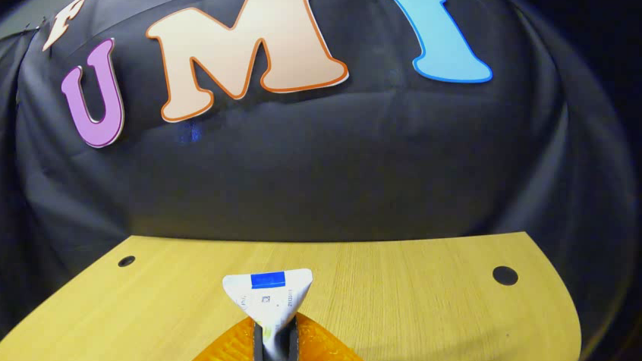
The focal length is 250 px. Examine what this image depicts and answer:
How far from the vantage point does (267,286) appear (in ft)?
0.411

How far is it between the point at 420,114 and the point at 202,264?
1.798 feet

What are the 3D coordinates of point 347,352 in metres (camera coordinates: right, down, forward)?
(0.017, 0.089, 0.087)

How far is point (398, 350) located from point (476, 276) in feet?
0.700

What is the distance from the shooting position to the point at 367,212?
473mm

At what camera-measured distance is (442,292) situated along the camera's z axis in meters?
0.318

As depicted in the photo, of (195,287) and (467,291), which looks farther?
(195,287)

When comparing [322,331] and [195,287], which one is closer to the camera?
[322,331]

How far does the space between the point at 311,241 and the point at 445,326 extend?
343 mm

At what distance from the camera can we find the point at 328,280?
1.262ft

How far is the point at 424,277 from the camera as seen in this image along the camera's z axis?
0.359 meters

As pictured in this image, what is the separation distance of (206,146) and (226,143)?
0.047 metres

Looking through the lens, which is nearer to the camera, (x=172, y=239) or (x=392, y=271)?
(x=392, y=271)

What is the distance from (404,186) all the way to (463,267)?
206mm

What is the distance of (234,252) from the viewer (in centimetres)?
49.0

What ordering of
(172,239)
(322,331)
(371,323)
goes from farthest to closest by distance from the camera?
(172,239) > (371,323) > (322,331)

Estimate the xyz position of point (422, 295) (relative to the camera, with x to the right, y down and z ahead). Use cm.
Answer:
(17.0, 19.4, 32.0)

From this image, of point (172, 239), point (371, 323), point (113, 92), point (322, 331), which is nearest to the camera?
point (322, 331)

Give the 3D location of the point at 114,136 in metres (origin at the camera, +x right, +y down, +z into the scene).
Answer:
(-0.458, -0.141, 0.399)

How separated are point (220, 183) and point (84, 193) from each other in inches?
17.67

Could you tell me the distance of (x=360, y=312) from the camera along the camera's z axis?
30.4 centimetres

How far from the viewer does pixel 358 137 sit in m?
0.422

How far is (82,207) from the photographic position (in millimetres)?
450
